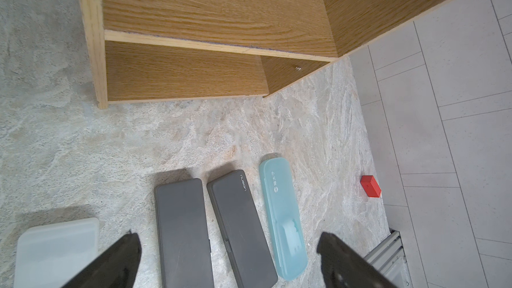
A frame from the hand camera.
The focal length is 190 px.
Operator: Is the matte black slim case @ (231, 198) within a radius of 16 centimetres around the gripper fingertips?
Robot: nope
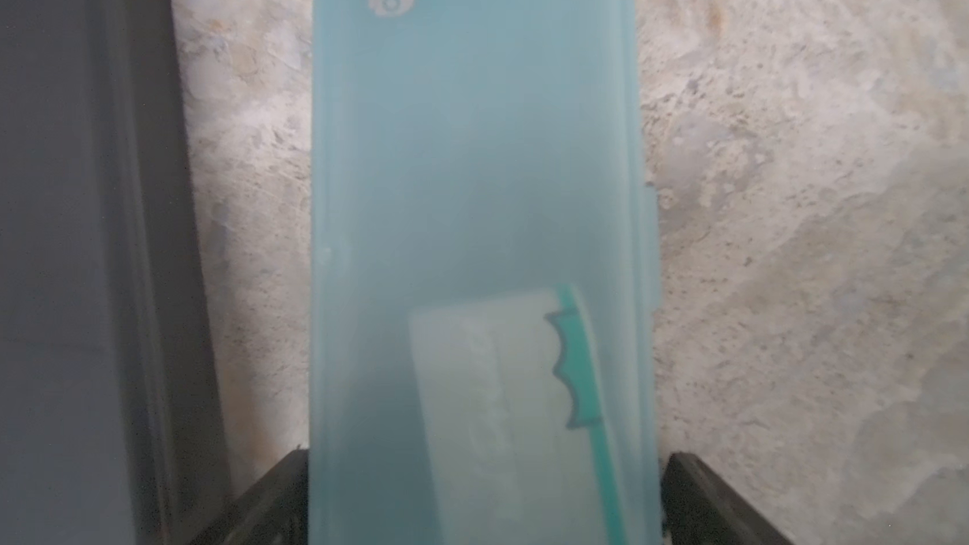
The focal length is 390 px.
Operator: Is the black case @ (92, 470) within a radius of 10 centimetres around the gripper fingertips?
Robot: yep
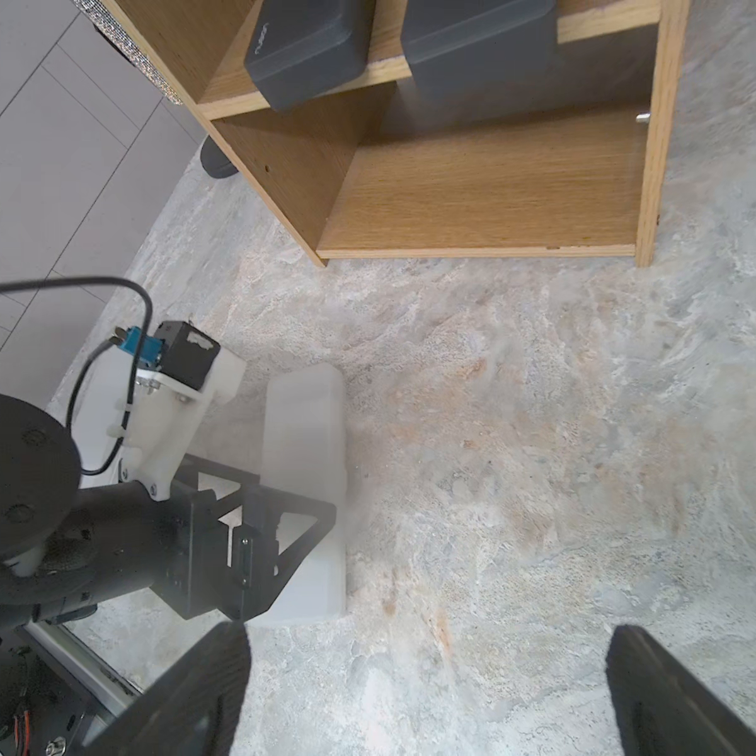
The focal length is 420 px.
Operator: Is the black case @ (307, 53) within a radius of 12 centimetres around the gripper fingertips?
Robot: nope
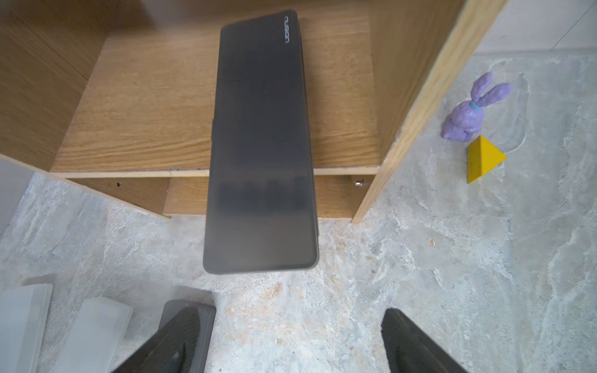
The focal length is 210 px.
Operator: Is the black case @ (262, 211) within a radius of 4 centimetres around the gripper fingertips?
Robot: nope
